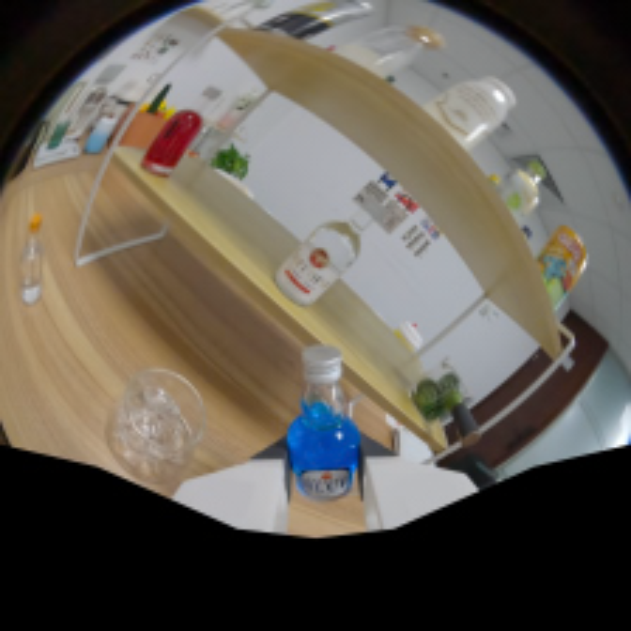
Between the green plant @ column 229, row 161 and the bottle @ column 330, row 252, which would min() with key set to pixel x return, the green plant @ column 229, row 161 or the bottle @ column 330, row 252?
Answer: The green plant.
To push the bottle @ column 330, row 252 toward the green plant @ column 229, row 161, should I put my hand on the right or left side of the bottle @ column 330, row 252, as seen from the camera?
Answer: Right.
